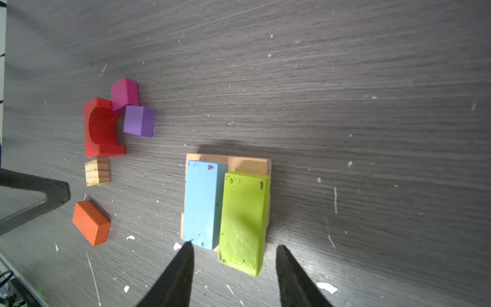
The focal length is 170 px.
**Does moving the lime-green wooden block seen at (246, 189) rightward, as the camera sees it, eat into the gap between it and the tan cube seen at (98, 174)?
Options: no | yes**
no

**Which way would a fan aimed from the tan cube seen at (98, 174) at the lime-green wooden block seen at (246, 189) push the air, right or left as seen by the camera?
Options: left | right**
right

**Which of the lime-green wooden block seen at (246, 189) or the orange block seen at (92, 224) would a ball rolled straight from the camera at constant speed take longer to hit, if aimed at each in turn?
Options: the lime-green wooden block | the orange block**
the orange block

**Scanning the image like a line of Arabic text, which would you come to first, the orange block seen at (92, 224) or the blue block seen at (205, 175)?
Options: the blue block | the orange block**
the blue block

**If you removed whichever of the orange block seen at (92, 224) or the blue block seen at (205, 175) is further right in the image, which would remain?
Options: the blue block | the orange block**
the orange block

